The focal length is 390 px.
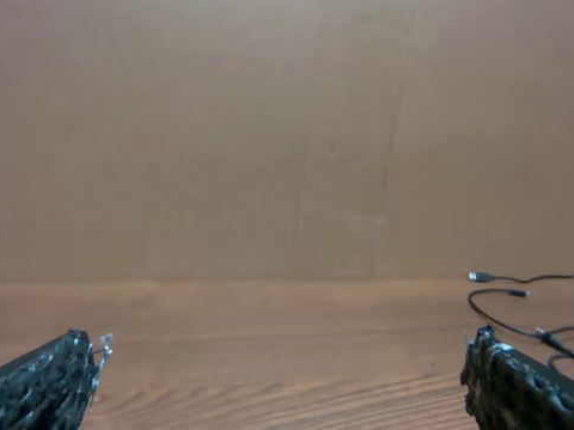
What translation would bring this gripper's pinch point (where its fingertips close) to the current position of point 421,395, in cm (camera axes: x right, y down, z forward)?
(14.7, 16.2, 32.3)

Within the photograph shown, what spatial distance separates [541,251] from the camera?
2.526 feet

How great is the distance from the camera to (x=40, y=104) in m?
0.535

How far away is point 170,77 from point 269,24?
0.533 ft

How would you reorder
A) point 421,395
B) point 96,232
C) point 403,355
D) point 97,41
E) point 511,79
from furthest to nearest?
point 511,79 → point 96,232 → point 97,41 → point 403,355 → point 421,395

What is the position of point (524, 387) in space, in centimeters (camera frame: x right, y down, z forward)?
(4.6, 3.4, 7.5)

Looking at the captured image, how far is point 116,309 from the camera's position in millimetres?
538

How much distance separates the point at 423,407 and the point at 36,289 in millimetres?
554

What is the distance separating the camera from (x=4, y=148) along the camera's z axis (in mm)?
542

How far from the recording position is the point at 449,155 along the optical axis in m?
0.674

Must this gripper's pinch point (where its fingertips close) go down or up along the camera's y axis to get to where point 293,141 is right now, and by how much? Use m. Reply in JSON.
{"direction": "up", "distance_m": 0.150}

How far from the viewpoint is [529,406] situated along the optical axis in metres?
0.074

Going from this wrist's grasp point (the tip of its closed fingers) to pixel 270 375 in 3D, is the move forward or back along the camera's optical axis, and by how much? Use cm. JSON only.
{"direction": "forward", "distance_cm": 33.9}

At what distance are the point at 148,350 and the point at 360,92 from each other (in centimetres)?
47.9

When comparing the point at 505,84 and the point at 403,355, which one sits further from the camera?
the point at 505,84

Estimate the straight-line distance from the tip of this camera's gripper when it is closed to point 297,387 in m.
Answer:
0.357

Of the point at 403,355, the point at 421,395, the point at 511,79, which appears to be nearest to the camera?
the point at 421,395

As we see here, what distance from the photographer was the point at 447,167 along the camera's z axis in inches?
26.79

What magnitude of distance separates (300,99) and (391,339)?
0.374 meters

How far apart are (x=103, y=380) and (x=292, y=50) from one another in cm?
49.6

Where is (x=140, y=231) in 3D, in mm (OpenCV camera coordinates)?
(-230, 25, 609)

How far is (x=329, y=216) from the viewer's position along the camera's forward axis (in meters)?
0.663

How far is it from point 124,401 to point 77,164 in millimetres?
351

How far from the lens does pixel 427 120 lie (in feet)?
2.126

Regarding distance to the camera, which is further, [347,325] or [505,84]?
[505,84]

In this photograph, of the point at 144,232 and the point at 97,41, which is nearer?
the point at 97,41

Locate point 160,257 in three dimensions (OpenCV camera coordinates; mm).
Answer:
(-203, 68, 626)
